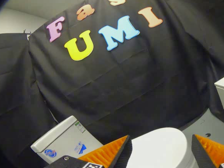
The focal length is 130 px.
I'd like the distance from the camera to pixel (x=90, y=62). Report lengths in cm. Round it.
Roughly 124 cm from the viewpoint.
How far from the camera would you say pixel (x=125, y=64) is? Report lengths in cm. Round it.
Depth: 112 cm.
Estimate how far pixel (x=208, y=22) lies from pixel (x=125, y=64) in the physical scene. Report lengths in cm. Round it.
I get 83 cm.
